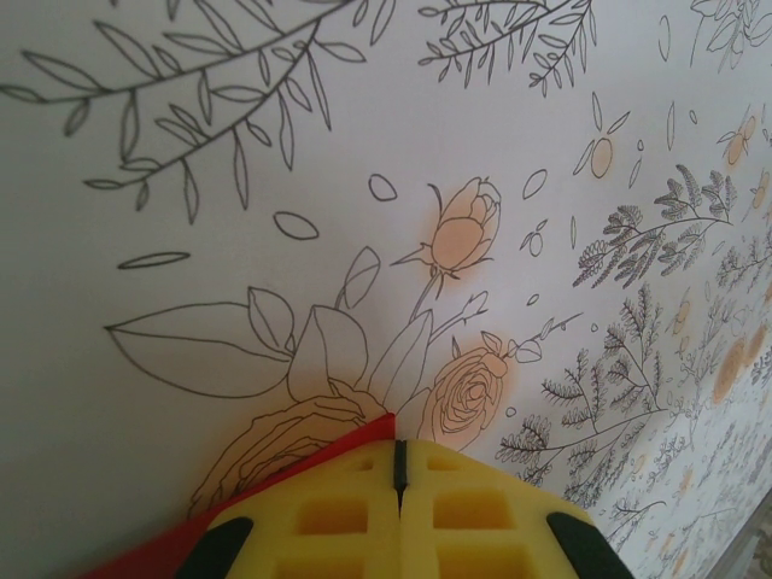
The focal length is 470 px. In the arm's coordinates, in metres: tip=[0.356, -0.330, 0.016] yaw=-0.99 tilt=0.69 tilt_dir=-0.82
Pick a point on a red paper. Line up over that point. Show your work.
Red paper: at (356, 436)
Spot straight below the gripper: (393, 458)
Gap right in the image ≈ -0.009 m
Gap up in the image ≈ 0.010 m
Image right, in the arm's axes = (cos(yaw), sin(yaw)) = (cos(-0.99), sin(-0.99)) = (0.549, -0.836)
Image up, in the arm's axes = (-sin(yaw), cos(yaw)) = (0.836, 0.549)
Move = gap right × image right + gap up × image up = -0.009 × (0.549, -0.836) + 0.010 × (0.836, 0.549) = (0.003, 0.013) m
Target = tip + move = (0.356, -0.330) + (0.003, 0.013) = (0.359, -0.317) m
Length of the move = √(0.003² + 0.013²) = 0.013 m
Lined up before moving (within 0.02 m)? 0.013 < 0.02, so yes
